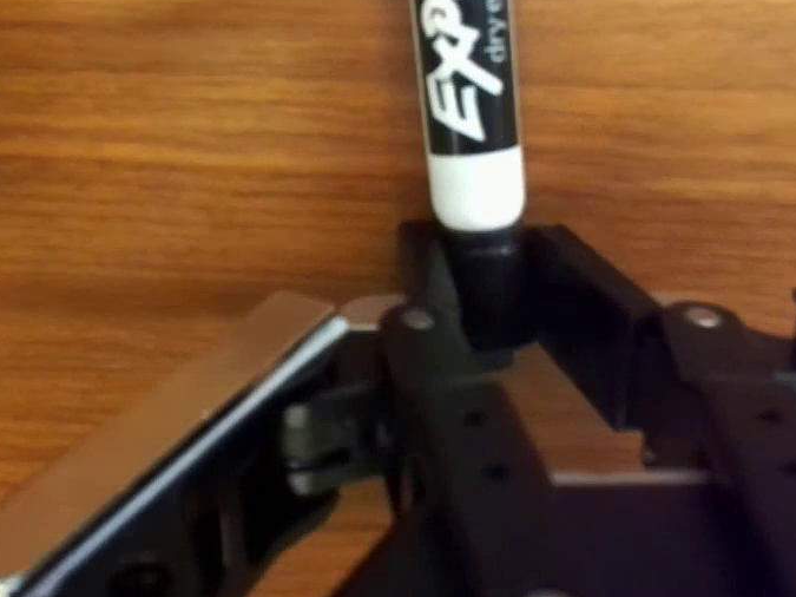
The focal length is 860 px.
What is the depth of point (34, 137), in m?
0.181
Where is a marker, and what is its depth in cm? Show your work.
Pixel: (468, 131)
Opposite edges: (414, 38), (512, 30)
Size in the image = √((512 - 414)² + (38 - 30)²) = 98 px
Real size ≈ 1.7 cm
Depth = focal length × real size / size in the image = 860 × 1.7 / 98 = 14.9 cm
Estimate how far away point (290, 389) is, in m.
0.113
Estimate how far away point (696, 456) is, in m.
0.098
